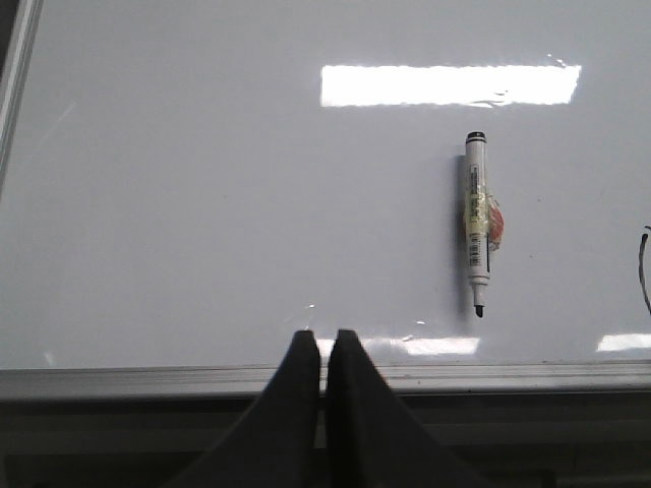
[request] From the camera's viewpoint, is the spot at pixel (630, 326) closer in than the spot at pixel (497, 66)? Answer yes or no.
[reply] yes
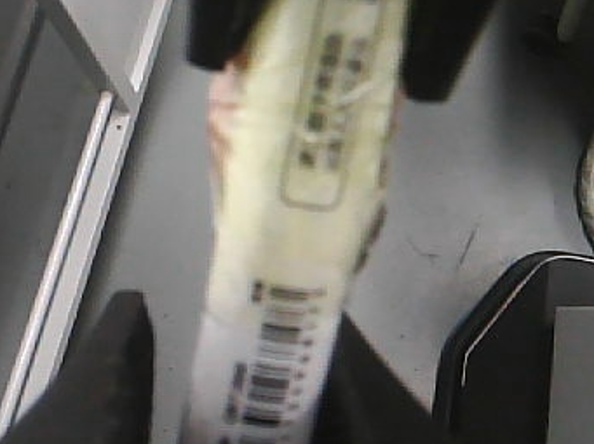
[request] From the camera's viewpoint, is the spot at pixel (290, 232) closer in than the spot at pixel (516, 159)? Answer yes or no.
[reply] yes
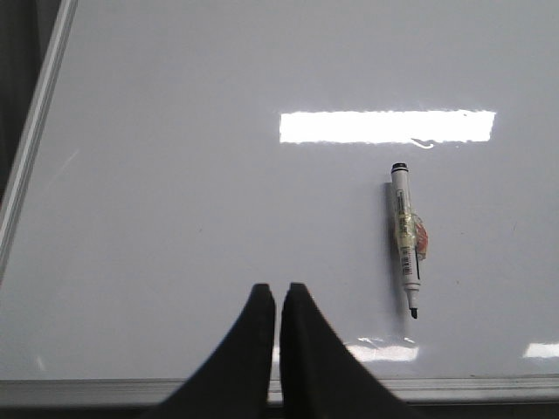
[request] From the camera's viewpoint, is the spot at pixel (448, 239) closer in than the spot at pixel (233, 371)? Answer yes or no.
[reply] no
